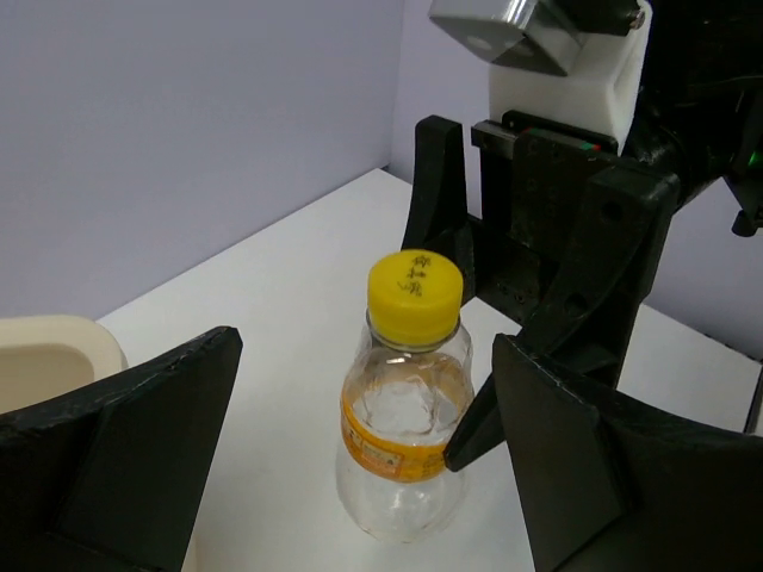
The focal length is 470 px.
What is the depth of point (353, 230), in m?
0.78
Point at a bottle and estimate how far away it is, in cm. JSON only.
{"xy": [407, 392], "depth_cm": 16.5}
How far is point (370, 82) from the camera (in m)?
0.79
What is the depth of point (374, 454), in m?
0.18
